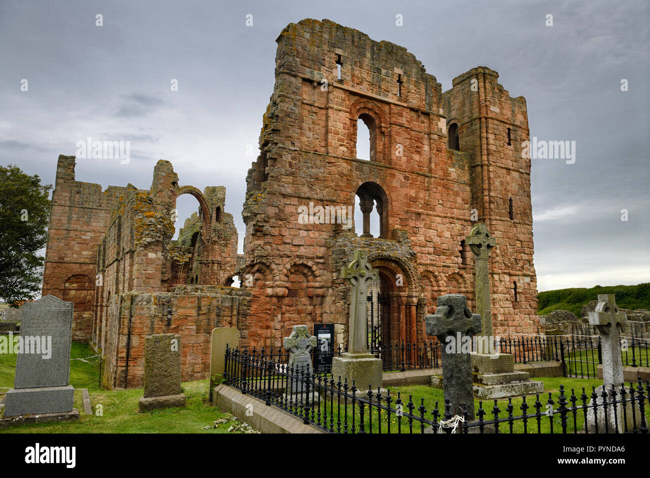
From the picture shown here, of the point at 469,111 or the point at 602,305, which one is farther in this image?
the point at 469,111

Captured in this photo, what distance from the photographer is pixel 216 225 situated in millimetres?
24234

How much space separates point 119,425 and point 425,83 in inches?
716

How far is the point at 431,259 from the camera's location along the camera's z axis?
59.7 ft

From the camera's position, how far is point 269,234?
47.9 ft

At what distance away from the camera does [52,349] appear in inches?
306

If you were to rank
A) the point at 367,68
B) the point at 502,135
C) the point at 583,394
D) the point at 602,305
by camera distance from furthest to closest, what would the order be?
the point at 502,135 → the point at 367,68 → the point at 602,305 → the point at 583,394

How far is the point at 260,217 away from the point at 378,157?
20.7ft

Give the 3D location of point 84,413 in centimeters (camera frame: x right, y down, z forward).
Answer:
(-473, 343, 812)

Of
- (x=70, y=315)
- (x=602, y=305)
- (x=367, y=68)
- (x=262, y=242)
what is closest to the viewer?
(x=602, y=305)

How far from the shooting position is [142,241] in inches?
582

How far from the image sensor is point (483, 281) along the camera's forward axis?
33.9 ft

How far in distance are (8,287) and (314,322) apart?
20.3m

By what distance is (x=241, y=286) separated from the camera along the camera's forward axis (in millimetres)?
14477

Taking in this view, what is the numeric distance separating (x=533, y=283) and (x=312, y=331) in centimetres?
1295

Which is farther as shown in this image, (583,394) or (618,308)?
(618,308)

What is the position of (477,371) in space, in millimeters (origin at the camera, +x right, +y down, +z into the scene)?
(3553, 3088, 9586)

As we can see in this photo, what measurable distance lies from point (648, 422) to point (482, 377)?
10.6ft

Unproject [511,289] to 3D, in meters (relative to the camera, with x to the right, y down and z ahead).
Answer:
(9.10, 2.45, 20.12)

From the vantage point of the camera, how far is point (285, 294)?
47.3 feet

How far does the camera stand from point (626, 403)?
612 centimetres

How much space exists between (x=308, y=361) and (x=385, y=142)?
11.9 metres

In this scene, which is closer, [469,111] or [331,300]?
[331,300]
